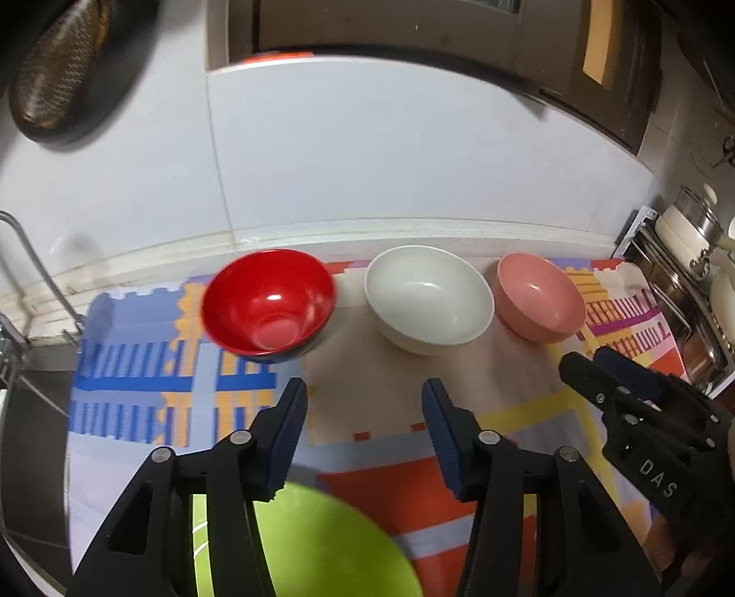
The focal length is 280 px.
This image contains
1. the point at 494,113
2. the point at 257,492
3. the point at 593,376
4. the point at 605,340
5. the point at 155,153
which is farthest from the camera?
the point at 605,340

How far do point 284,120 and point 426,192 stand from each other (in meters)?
0.174

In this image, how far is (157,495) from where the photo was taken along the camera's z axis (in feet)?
0.151

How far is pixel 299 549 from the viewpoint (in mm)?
144

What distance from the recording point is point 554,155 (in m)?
0.266

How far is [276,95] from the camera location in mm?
186

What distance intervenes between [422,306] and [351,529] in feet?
0.754

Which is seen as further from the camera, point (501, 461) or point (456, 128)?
point (456, 128)

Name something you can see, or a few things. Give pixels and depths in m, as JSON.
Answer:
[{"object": "white bowl", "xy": [430, 299], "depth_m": 0.313}, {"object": "pink bowl", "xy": [540, 296], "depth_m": 0.314}, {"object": "colourful mat", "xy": [528, 441], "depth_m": 0.214}, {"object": "lime-green plate", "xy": [322, 547], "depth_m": 0.143}, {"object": "white tiled wall", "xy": [368, 161], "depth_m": 0.258}]

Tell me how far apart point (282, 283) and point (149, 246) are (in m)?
0.189

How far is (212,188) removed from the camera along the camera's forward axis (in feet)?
0.787

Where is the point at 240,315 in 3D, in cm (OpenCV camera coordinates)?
(-11.9, 0.3, 25.4)

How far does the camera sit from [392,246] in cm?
33.1

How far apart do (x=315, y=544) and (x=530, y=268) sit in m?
0.370

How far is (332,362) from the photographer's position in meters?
0.259

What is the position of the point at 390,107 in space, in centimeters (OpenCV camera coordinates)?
(2.5, -19.3, 21.5)

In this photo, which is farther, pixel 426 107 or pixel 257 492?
pixel 426 107

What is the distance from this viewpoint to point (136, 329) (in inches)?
10.03
